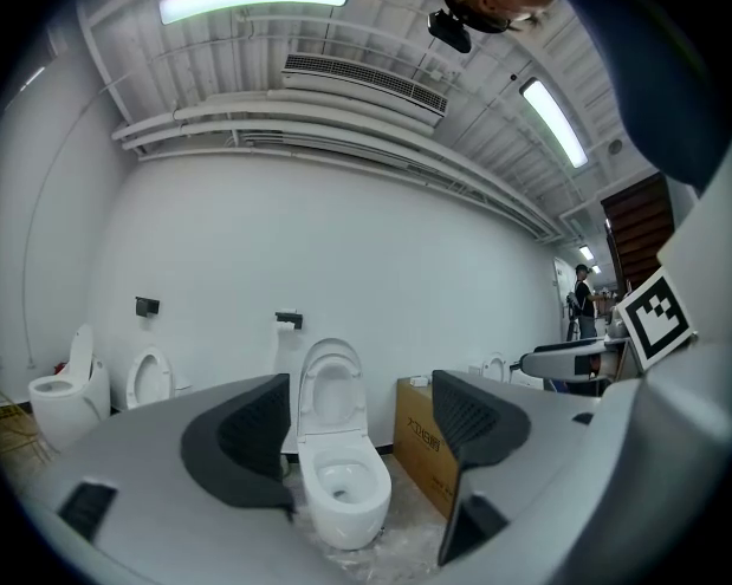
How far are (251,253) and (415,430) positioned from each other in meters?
1.596

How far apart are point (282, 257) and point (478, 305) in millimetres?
1861

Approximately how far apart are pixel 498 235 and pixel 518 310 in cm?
102.6

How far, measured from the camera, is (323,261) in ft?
4.156

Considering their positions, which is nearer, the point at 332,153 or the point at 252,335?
the point at 252,335

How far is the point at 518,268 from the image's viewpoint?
6.818 feet

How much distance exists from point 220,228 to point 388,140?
150.4 centimetres

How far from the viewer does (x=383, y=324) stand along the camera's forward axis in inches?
52.16

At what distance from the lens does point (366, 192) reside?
1488mm

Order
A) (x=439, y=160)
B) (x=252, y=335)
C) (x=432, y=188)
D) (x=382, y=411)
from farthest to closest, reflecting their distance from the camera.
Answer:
(x=432, y=188) > (x=439, y=160) > (x=382, y=411) > (x=252, y=335)

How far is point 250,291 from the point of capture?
3.536ft

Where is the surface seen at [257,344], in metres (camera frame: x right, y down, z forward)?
(-0.705, 0.340, 1.037)

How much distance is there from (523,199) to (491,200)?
40.3 centimetres

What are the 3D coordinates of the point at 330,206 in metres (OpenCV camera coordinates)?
(-0.289, -0.705, 1.360)

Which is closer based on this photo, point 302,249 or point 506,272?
point 302,249

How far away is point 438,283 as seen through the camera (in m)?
1.551

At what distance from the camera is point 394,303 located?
4.536ft

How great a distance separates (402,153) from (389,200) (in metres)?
0.436

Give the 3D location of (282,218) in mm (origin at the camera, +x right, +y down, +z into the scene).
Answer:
(-635, -564, 1224)

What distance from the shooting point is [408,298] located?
4.685 ft

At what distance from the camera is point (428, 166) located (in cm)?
141.1

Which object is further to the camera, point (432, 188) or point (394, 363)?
point (432, 188)

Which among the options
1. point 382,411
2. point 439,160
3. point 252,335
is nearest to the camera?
point 252,335
